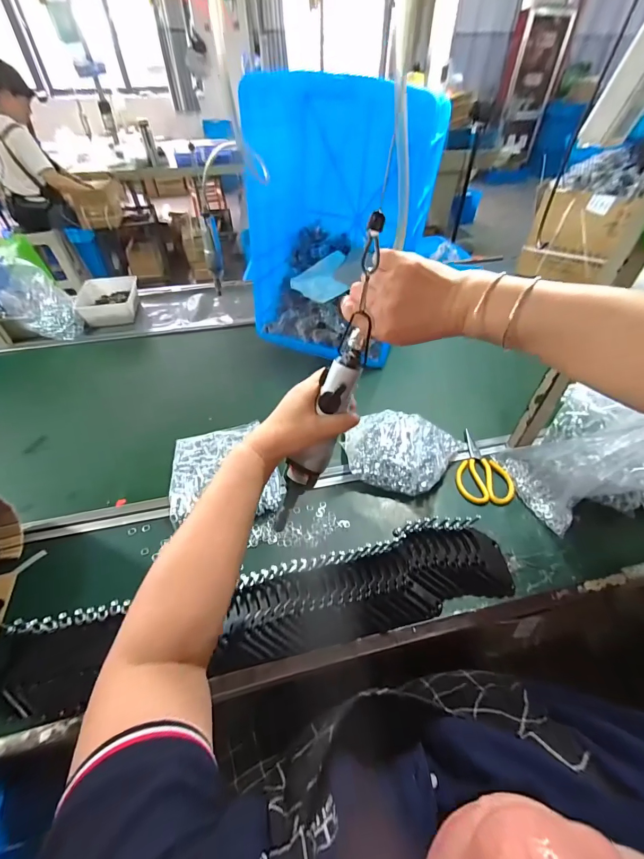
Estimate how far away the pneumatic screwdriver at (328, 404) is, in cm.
40.9
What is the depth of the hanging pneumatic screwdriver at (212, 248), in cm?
94.1
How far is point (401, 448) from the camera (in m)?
0.671
